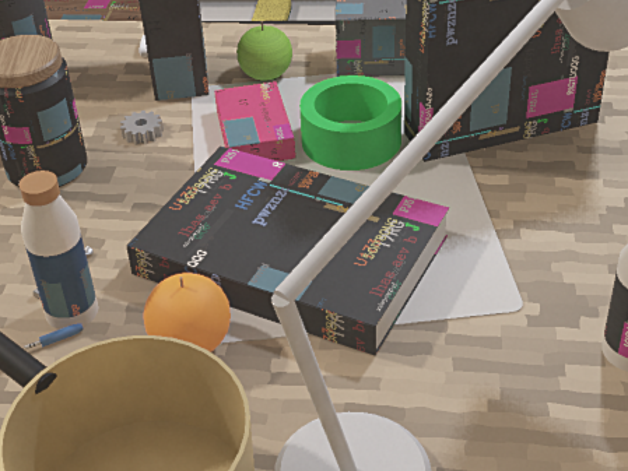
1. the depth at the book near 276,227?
I'd say 943 mm.
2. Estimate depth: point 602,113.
Point 602,113 sits about 1122 mm away.
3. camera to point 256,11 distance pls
Around 2076 mm.
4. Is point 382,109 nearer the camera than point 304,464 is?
No.
